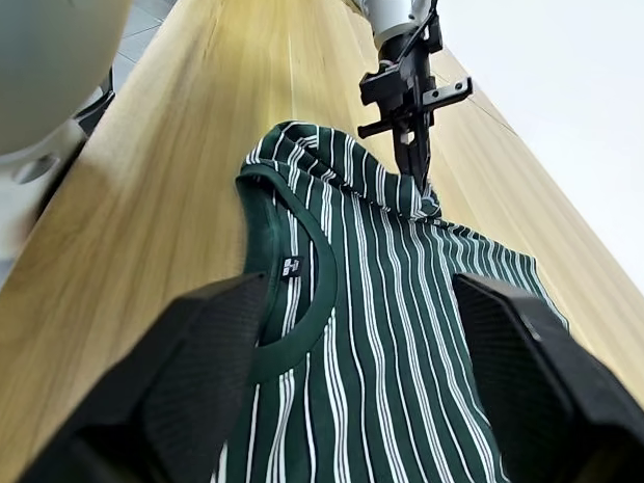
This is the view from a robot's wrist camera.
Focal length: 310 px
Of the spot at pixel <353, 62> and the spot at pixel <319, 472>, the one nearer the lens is the spot at pixel <319, 472>.
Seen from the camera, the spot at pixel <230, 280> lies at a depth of 8.7 cm.
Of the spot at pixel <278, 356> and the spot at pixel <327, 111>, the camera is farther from the spot at pixel <327, 111>.
